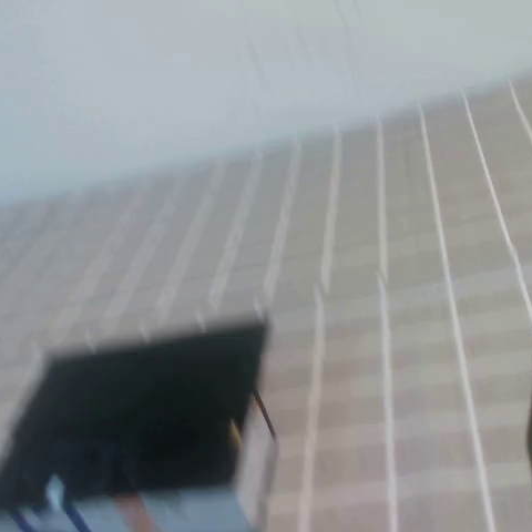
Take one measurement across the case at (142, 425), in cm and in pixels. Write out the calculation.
True size: about 16.8 cm
Edges: (14, 425), (272, 425)
Size in the image = 272 - 14 = 258 px
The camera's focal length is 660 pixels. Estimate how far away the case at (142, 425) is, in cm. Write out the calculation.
Depth = focal length * true size / size in the image = 660 * 16.8 / 258 = 43.0 cm
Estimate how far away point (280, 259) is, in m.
0.61
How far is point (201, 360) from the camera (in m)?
0.44
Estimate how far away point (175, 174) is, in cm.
87.9
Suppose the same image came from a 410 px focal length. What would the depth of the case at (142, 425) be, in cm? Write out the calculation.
Depth = focal length * true size / size in the image = 410 * 16.8 / 258 = 26.7 cm
